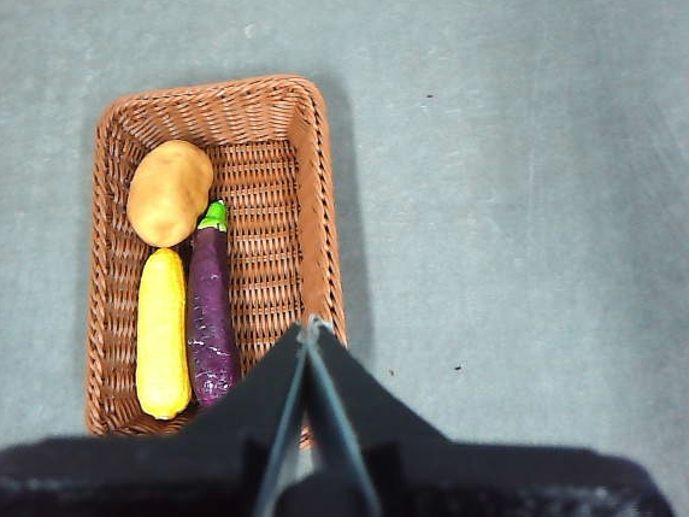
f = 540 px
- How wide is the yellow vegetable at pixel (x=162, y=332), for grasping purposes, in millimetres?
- Approx. 35 mm
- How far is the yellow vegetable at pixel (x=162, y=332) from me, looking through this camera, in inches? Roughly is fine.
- Approx. 16 in
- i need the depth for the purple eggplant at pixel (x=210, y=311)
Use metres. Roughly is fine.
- Approx. 0.42 m
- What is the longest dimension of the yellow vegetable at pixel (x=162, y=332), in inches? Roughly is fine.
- Approx. 5 in
